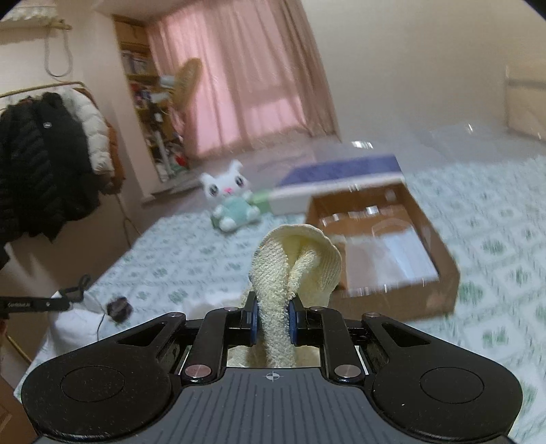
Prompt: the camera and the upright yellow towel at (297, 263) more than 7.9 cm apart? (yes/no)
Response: Yes

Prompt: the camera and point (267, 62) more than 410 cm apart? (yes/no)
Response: No

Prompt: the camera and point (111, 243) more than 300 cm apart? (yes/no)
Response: No

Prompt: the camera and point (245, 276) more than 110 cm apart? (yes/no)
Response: No

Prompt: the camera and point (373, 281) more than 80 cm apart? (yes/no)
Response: No

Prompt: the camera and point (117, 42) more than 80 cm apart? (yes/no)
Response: Yes

